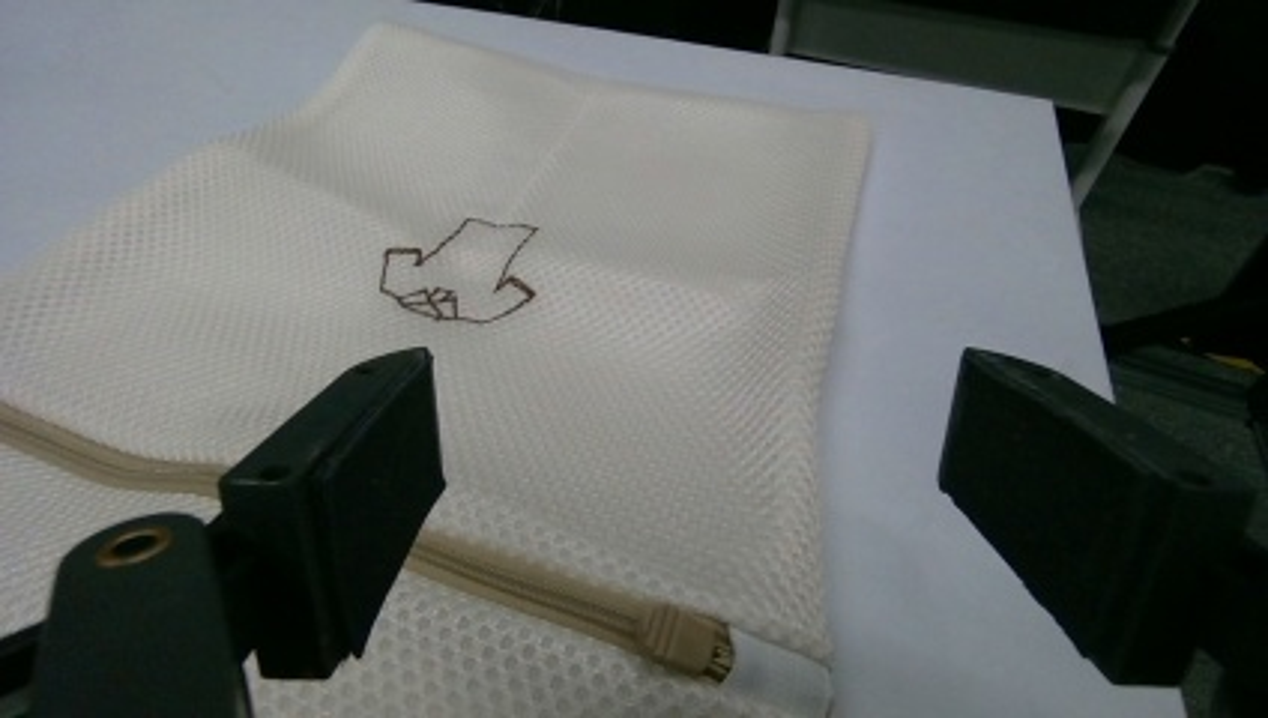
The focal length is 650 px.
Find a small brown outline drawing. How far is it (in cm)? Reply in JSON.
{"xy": [456, 273], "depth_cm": 25.0}
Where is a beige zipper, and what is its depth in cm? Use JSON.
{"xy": [569, 590], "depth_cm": 16.0}
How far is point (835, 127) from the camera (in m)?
0.347
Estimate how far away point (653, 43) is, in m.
0.419
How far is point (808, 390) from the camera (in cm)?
21.6
